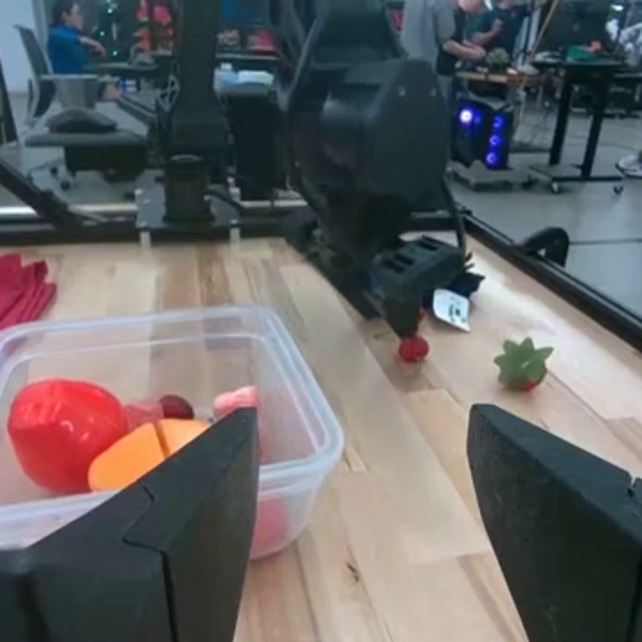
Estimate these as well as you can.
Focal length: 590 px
Prompt: The strawberry is how far from the camera (cm)? Just the number.
Response: 41.7

Prompt: Ignore everything else; how wide is the strawberry (cm)? Just the number.
Response: 3.5

